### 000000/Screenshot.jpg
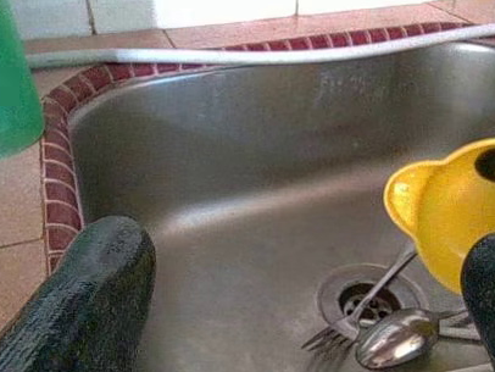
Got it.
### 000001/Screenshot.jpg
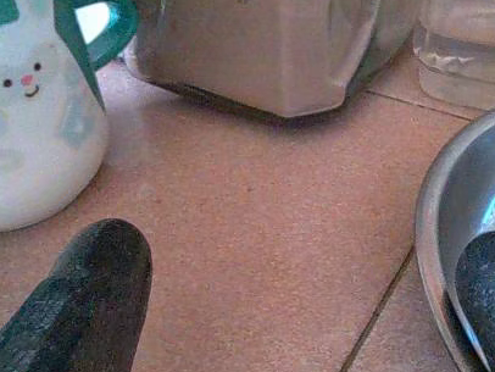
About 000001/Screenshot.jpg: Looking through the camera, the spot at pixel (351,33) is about 7.2 inches away.
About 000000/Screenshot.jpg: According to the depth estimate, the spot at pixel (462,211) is 12.0 inches from the camera.
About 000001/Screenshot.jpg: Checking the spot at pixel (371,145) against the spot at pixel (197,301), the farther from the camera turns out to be the spot at pixel (371,145).
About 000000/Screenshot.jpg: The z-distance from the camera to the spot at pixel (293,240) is 17.2 inches.
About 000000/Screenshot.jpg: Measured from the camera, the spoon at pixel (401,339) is 13.7 inches away.
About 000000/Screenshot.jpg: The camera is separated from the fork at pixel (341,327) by 14.3 inches.
